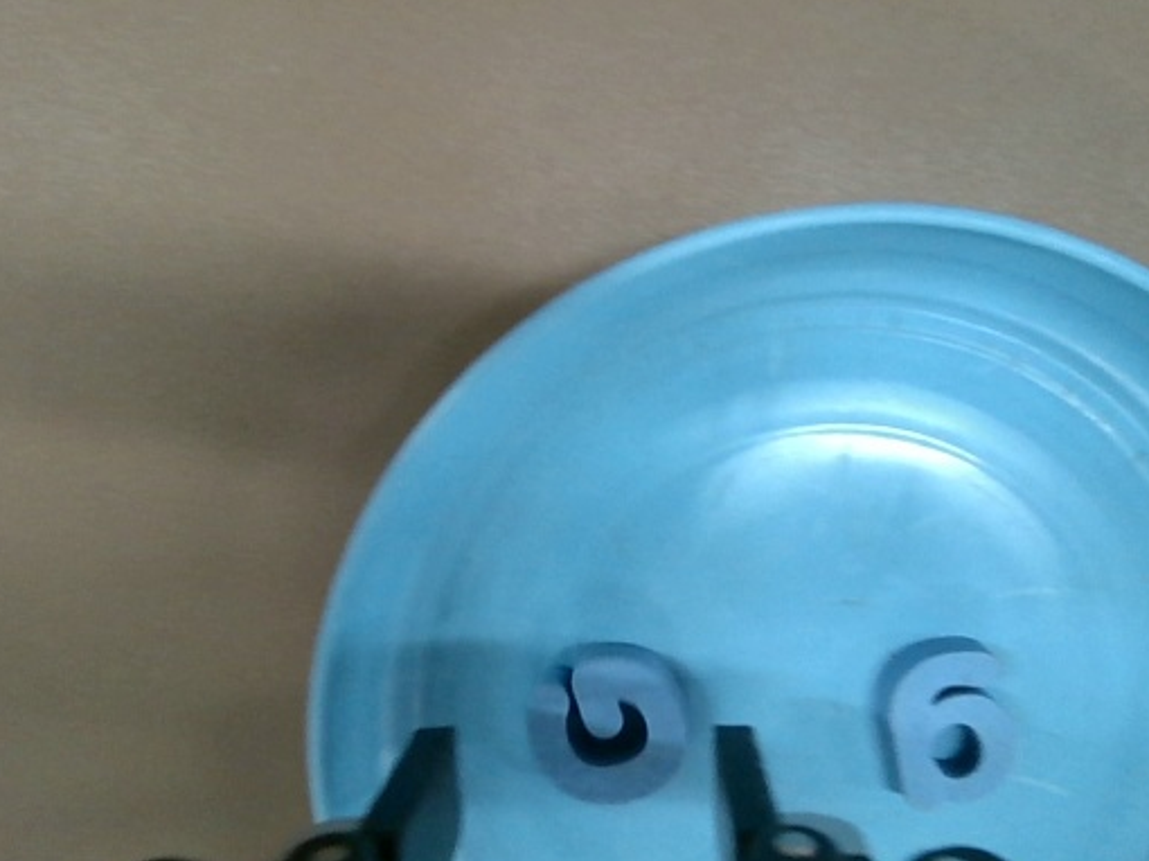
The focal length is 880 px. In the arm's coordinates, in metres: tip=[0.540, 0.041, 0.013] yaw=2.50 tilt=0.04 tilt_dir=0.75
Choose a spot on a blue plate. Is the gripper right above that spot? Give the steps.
Blue plate: at (812, 442)
Where the gripper would land: (585, 753)
Gap right in the image: about 0.045 m
Gap up in the image: about 0.061 m
Image right, in the arm's axes = (cos(yaw), sin(yaw)) = (cos(2.50), sin(2.50)) = (-0.801, 0.598)
Image up, in the arm's axes = (-sin(yaw), cos(yaw)) = (-0.598, -0.801)
Move = gap right * image right + gap up * image up = 0.045 * (-0.801, 0.598) + 0.061 * (-0.598, -0.801) = (-0.073, -0.022) m
New position = tip + move = (0.540, 0.041) + (-0.073, -0.022) = (0.467, 0.019) m
Length of the move = sqrt((-0.073)^2 + (-0.022)^2) = 0.076 m
Lined up (within 0.02 m)? 0.076 >= 0.02, so no
